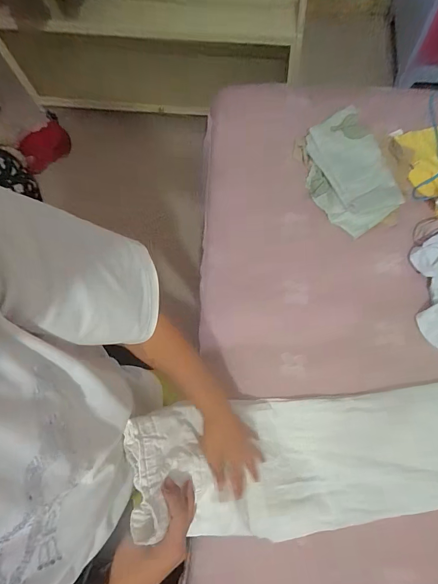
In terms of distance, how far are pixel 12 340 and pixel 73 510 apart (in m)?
0.184

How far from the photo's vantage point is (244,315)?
0.806 meters

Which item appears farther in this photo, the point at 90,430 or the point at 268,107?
the point at 268,107

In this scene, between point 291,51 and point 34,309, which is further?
point 291,51

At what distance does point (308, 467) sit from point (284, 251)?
0.517 meters

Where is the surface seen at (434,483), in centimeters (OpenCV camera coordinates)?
(47.5, 42.1, 61.3)

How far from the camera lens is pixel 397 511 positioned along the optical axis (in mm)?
602

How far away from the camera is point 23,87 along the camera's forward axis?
177.1cm

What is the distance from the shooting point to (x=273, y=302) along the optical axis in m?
0.790

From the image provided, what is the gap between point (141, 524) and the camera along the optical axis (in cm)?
36.2

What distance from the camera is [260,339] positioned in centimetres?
77.5

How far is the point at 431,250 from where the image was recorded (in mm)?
718

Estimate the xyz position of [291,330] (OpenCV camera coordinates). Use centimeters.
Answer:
(18.1, 9.8, 76.5)

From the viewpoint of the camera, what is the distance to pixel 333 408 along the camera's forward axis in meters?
0.664

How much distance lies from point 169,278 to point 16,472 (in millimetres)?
1300

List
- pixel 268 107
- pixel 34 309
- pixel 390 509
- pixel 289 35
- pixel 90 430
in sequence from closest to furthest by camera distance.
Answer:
pixel 34 309
pixel 90 430
pixel 390 509
pixel 268 107
pixel 289 35

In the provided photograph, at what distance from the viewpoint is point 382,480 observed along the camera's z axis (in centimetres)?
63.1

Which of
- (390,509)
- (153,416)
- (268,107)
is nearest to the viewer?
(153,416)

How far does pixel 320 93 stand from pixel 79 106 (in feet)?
4.153

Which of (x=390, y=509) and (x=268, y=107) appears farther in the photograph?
(x=268, y=107)

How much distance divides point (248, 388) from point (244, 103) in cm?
77.0

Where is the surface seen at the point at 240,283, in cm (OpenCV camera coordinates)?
(6.3, -1.4, 85.5)

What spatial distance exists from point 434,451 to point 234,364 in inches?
19.55
